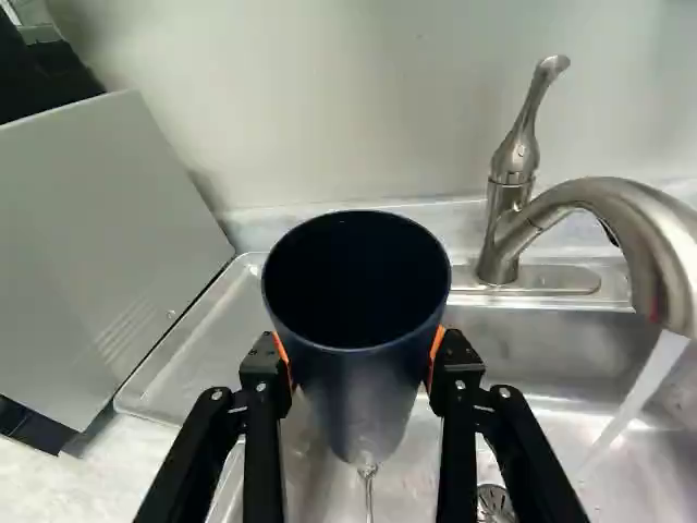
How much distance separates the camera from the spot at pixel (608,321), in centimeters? about 31.6 cm
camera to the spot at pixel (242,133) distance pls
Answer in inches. about 17.1 in
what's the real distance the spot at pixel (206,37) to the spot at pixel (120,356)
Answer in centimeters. about 44.9 cm
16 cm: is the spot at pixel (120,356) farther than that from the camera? yes
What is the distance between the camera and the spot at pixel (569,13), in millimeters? about 266 mm
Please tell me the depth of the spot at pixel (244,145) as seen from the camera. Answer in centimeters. about 44.7 cm
